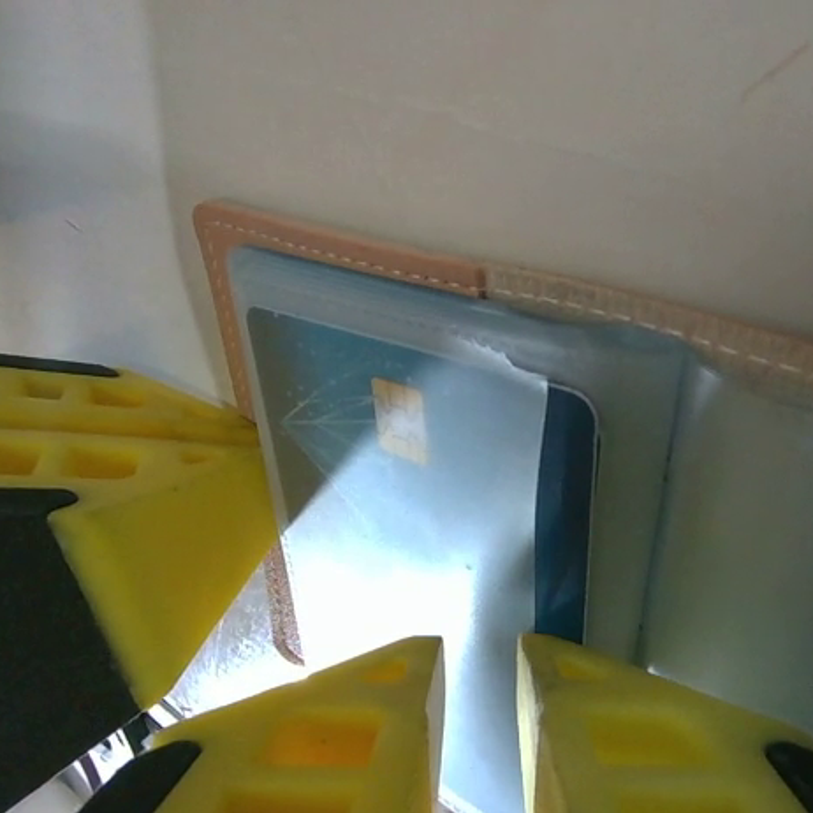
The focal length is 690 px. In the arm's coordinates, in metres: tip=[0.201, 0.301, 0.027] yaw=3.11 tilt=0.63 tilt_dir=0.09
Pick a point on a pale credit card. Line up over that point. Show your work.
Pale credit card: at (424, 476)
Going straight down, the gripper lands at: (522, 626)
Gap right in the picture: about -0.018 m
Gap up in the picture: about 0.019 m
Picture right, in the arm's axes = (cos(yaw), sin(yaw)) = (cos(3.11), sin(3.11)) = (-1.000, 0.032)
Picture up, in the arm's axes = (-sin(yaw), cos(yaw)) = (-0.032, -1.000)
Move = gap right * picture right + gap up * picture up = -0.018 * (-1.000, 0.032) + 0.019 * (-0.032, -1.000) = (0.017, -0.020) m
Goal = tip + move = (0.201, 0.301) + (0.017, -0.020) = (0.218, 0.281) m
Length of the move = sqrt(0.017^2 + (-0.020)^2) = 0.026 m
Already lined up (within 0.02 m)? 0.026 >= 0.02, so no
